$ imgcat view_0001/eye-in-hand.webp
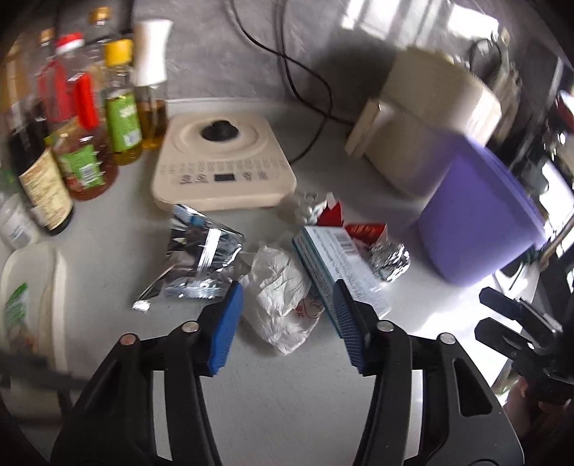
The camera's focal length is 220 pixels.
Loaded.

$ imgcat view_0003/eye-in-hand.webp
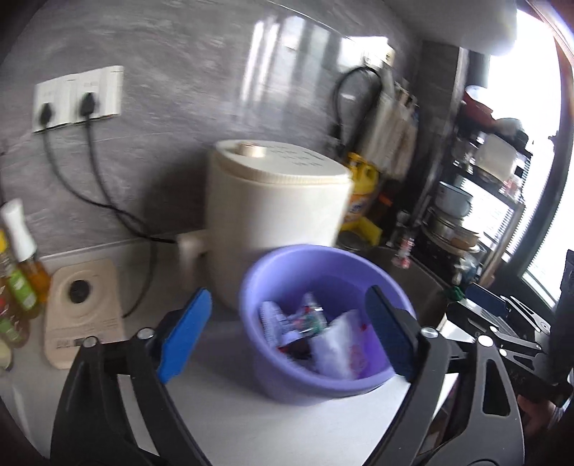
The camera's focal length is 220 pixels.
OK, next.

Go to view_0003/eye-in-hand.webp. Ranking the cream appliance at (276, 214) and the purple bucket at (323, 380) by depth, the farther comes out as the cream appliance.
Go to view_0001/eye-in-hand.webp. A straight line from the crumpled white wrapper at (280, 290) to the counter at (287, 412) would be 10.5 cm long.
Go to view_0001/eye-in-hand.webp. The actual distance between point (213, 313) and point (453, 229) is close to 28.1 cm.
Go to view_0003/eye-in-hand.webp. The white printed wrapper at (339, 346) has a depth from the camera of 22.4 cm.
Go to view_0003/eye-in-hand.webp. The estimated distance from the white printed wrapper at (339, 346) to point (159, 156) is 41.0 cm.
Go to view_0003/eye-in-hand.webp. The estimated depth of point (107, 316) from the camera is 24.6 cm.
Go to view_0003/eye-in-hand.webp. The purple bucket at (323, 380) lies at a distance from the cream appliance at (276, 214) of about 18.3 cm.
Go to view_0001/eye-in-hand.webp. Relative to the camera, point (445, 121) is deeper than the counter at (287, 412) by 10.0 cm.
